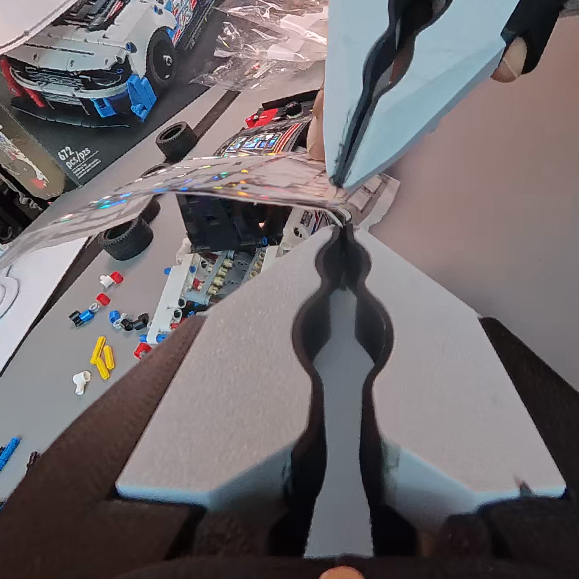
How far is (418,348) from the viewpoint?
8.7 cm

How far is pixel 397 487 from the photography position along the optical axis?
0.232ft

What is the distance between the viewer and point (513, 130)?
1.090 feet

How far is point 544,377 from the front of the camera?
0.078 m

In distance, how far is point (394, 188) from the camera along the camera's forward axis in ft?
1.131

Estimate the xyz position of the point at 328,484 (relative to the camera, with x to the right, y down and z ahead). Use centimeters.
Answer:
(2.0, 9.1, 22.5)

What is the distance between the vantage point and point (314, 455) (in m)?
0.073

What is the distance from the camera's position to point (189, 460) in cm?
7.1

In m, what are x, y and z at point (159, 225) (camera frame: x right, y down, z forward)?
(-0.120, -0.063, 0.466)

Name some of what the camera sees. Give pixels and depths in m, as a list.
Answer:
- half-built car (229,228): 0.294 m

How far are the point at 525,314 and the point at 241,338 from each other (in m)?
0.194

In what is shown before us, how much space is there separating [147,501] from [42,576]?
13mm

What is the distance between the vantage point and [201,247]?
0.313m
